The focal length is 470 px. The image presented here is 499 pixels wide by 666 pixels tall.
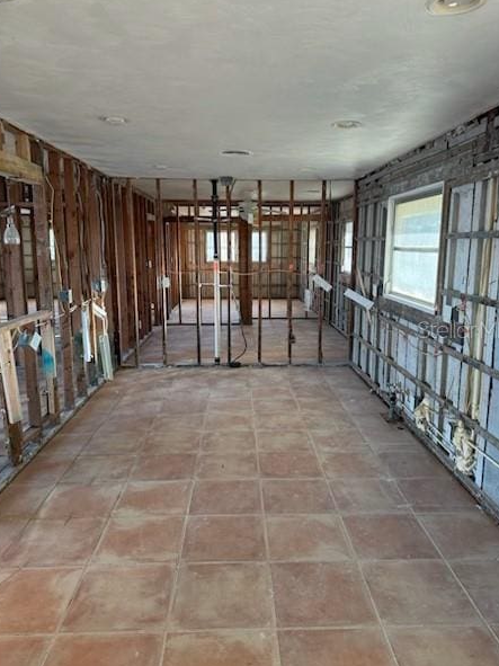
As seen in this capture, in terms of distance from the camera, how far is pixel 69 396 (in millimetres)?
4626

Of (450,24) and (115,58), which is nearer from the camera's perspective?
(450,24)

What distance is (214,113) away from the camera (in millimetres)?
3045

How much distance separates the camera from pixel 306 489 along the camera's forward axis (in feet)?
10.7

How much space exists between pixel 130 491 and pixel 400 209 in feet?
12.3

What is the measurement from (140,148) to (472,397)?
3.36m

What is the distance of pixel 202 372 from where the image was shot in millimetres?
6174

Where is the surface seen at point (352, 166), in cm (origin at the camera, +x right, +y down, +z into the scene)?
(110, -180, 506)

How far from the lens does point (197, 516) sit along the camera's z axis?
2.92 meters

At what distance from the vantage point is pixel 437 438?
3.76 meters

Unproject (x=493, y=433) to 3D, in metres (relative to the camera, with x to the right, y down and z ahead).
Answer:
(1.55, 0.63, 2.97)

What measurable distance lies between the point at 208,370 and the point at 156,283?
3.54 meters

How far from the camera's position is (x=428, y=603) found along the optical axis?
2.22 metres

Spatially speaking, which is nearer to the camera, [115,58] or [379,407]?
[115,58]

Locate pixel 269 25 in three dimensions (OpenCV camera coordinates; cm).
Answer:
(8, -121, 184)

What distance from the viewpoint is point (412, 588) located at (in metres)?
2.32

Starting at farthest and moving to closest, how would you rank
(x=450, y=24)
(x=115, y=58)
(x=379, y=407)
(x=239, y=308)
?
(x=239, y=308)
(x=379, y=407)
(x=115, y=58)
(x=450, y=24)

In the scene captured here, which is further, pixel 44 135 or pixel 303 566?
pixel 44 135

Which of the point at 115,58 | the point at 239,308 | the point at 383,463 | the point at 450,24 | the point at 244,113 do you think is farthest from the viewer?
the point at 239,308

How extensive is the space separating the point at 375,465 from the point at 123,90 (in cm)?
305

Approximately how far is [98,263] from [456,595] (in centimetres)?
461

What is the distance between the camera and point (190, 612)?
2.17 m

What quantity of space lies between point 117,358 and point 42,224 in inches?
106
